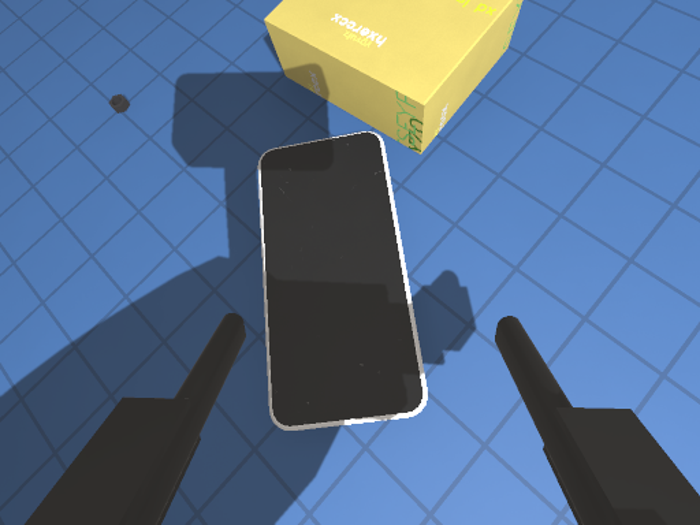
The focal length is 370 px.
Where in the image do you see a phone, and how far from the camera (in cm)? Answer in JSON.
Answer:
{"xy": [335, 287], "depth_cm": 17.1}

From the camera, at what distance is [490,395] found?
0.512 feet

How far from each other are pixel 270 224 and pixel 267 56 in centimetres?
11.9

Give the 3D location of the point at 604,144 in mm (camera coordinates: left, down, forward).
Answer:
(-126, -59, 183)

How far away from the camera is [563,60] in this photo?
0.657 ft

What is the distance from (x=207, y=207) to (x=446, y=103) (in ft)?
0.45

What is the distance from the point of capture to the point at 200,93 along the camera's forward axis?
229mm

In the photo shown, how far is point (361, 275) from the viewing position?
17.1 cm

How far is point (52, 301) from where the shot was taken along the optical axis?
199 mm

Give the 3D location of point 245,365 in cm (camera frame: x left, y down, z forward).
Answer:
(4.9, 4.9, 17.4)

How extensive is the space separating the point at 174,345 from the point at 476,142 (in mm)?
185

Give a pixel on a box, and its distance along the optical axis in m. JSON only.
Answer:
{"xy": [393, 56], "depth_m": 0.168}

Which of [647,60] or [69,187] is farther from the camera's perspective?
[69,187]

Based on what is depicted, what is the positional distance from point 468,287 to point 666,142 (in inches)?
4.76

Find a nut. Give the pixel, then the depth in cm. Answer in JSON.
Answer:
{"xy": [119, 103], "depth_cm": 23.5}

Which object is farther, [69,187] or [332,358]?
[69,187]

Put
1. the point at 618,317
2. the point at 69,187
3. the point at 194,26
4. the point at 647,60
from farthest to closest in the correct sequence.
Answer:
the point at 194,26 → the point at 69,187 → the point at 647,60 → the point at 618,317

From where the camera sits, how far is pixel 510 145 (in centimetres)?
19.0

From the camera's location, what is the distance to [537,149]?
18.7 centimetres

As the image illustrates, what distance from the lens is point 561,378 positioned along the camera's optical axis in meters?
0.15
